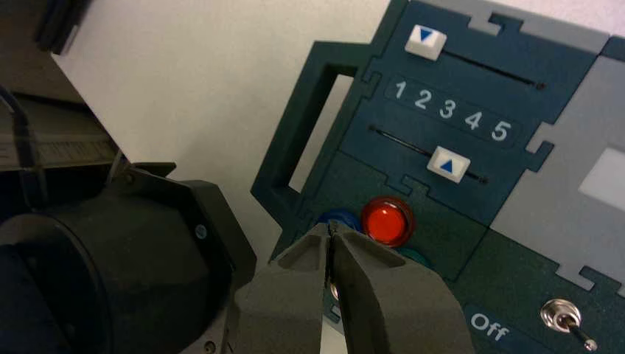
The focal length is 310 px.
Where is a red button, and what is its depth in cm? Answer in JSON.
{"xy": [387, 217], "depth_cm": 18.8}
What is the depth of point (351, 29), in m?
0.286
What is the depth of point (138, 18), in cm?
38.9
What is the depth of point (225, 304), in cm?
22.8
